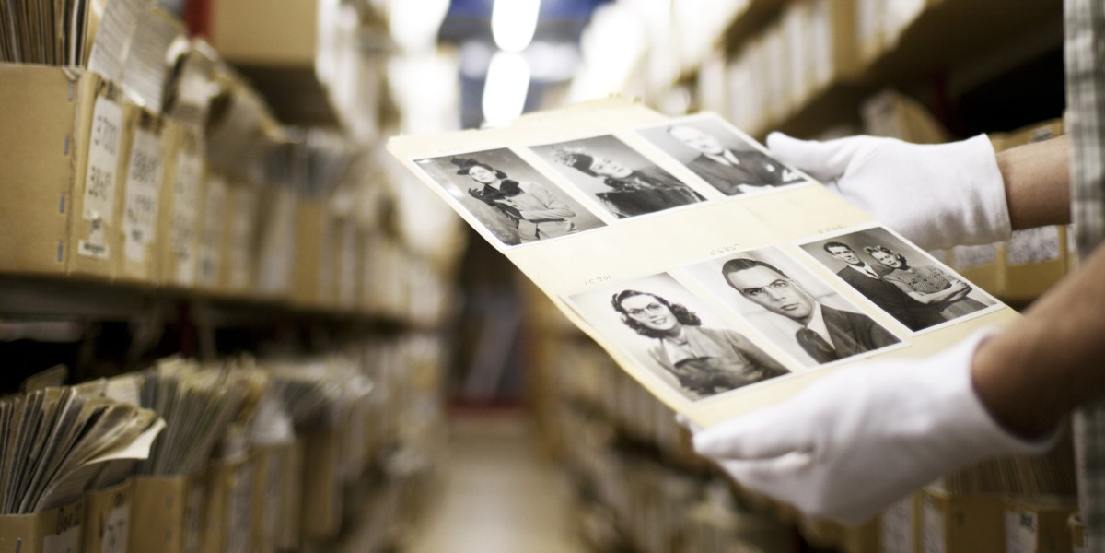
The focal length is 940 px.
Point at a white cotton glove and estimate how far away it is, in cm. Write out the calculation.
Position in the image: (863, 435)
Endpoints: (697, 452), (1055, 431)
Apparent size = √((1055 - 697)² + (452 - 431)²) = 359 px
True size ≈ 15.8 cm
Distance = focal length × true size / apparent size = 940 × 15.8 / 359 = 41.4 cm
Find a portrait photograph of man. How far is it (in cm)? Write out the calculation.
Position in the image: (790, 305)
Endpoints: (686, 265), (891, 345)
Apparent size = √((891 - 686)² + (345 - 265)²) = 220 px
True size ≈ 12.3 cm
Distance = focal length × true size / apparent size = 940 × 12.3 / 220 = 52.6 cm
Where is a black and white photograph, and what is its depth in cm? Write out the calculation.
Position in the image: (675, 335)
Endpoints: (574, 295), (788, 372)
Apparent size = √((788 - 574)² + (372 - 295)²) = 227 px
True size ≈ 12.0 cm
Distance = focal length × true size / apparent size = 940 × 12.0 / 227 = 49.7 cm
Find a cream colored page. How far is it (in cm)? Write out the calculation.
Position in the image: (684, 253)
Endpoints: (388, 147), (998, 324)
Apparent size = √((998 - 388)² + (324 - 147)²) = 635 px
True size ≈ 37.7 cm
Distance = focal length × true size / apparent size = 940 × 37.7 / 635 = 55.8 cm
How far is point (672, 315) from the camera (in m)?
0.502
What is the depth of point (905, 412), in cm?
40.7
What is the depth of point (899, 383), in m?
0.409
